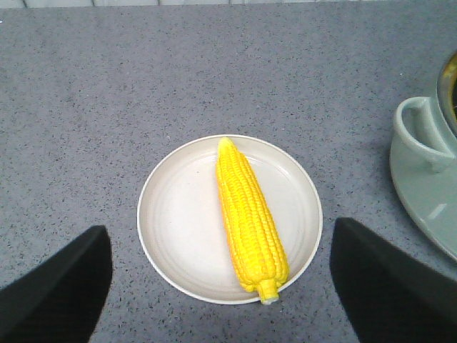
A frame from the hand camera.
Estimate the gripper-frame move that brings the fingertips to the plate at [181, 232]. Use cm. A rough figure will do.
Left: 4 cm, down: 14 cm and forward: 22 cm

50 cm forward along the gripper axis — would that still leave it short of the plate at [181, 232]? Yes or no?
No

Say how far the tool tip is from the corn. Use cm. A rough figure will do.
Approximately 21 cm

